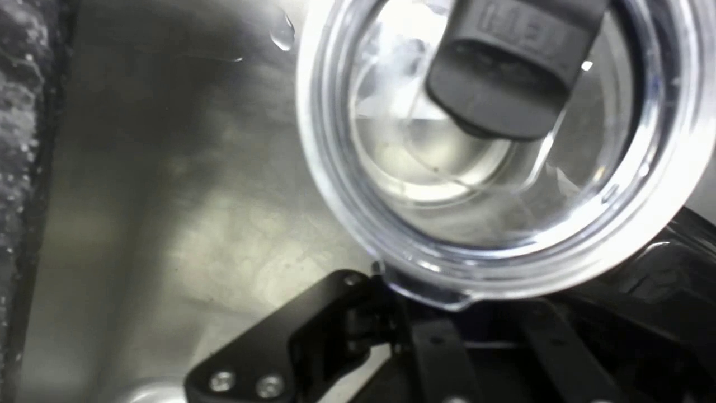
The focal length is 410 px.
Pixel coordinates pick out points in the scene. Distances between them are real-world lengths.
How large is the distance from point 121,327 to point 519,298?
268 mm

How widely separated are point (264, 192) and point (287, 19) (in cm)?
10.4

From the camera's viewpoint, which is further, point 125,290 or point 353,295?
point 125,290

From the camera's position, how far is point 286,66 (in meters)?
0.238

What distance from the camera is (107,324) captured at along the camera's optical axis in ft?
0.887

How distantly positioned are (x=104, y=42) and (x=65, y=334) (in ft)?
0.610

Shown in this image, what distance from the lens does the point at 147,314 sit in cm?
27.6

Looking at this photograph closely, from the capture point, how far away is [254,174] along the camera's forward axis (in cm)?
25.9

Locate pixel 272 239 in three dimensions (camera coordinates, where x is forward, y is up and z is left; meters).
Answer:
(0.275, -0.024, 0.057)

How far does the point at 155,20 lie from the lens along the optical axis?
219mm

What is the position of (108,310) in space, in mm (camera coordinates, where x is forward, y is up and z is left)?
(268, -70, 163)

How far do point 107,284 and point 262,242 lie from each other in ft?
0.331

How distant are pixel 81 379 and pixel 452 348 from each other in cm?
29.5

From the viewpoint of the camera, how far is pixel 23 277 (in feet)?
0.396

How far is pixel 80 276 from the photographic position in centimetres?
25.9

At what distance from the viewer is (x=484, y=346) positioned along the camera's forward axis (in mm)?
96

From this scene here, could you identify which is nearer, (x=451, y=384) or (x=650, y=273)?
(x=451, y=384)

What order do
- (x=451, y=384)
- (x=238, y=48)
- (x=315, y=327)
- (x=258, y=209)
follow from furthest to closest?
(x=258, y=209) → (x=238, y=48) → (x=315, y=327) → (x=451, y=384)

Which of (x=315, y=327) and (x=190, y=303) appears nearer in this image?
(x=315, y=327)

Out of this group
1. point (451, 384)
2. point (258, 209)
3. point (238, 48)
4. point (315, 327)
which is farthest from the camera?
point (258, 209)

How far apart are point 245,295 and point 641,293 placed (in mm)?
256

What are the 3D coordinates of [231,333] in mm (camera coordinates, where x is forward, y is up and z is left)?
(296, -94, 91)

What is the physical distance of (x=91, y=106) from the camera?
9.09 inches
